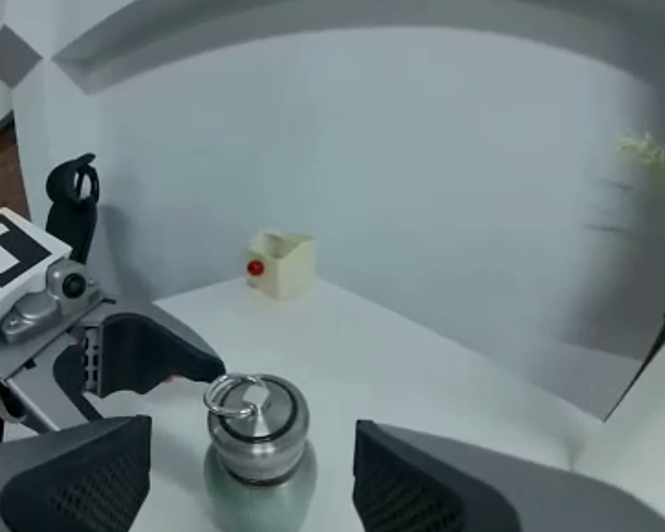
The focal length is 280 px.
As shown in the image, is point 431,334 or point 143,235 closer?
point 431,334

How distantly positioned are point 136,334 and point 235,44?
32.66 inches

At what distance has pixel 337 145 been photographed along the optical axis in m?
0.688

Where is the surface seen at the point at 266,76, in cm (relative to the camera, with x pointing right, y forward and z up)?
(-14.9, 65.7, 51.2)

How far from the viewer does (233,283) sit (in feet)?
1.908

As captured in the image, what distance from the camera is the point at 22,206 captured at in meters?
1.202

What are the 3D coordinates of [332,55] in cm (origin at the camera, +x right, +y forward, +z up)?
(2.7, 61.3, 51.4)

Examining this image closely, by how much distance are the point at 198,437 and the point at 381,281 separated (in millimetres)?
620

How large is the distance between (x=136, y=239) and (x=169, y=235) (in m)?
0.220

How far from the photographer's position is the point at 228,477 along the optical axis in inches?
4.96

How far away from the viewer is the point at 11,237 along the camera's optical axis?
0.324ft

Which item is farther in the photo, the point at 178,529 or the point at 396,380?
the point at 396,380

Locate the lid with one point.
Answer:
(255, 419)

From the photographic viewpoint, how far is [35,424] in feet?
0.251

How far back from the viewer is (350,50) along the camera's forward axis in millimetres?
601

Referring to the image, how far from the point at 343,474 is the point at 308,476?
119mm

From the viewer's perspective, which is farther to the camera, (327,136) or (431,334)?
(327,136)

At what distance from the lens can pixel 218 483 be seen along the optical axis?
128 millimetres
